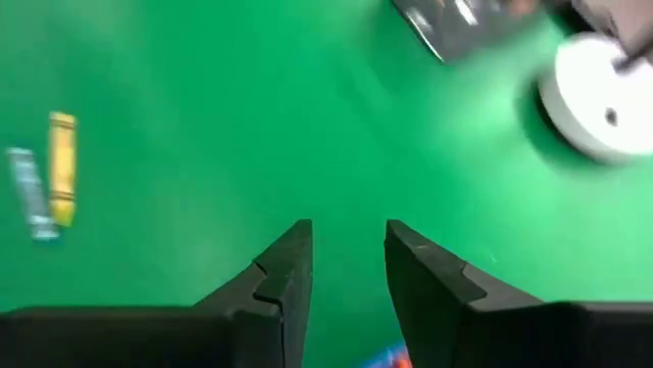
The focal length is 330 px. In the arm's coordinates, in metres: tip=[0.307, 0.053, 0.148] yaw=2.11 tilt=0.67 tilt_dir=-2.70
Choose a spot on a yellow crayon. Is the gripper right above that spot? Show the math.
Yellow crayon: at (62, 122)
Spot straight below the gripper: (322, 265)
Error right in the picture: about -0.219 m
Error up in the picture: about 0.113 m
Picture right, in the arm's axes = (cos(yaw), sin(yaw)) = (cos(2.11), sin(2.11)) = (-0.513, 0.858)
Picture up, in the arm's axes = (-sin(yaw), cos(yaw)) = (-0.858, -0.513)
Move = error right * picture right + error up * picture up = -0.219 * (-0.513, 0.858) + 0.113 * (-0.858, -0.513) = (0.015, -0.246) m
Goal = tip + move = (0.307, 0.053) + (0.015, -0.246) = (0.322, -0.193) m
Length of the move = sqrt(0.015^2 + (-0.246)^2) = 0.246 m
Lined up (within 0.02 m)? 0.246 >= 0.02, so no
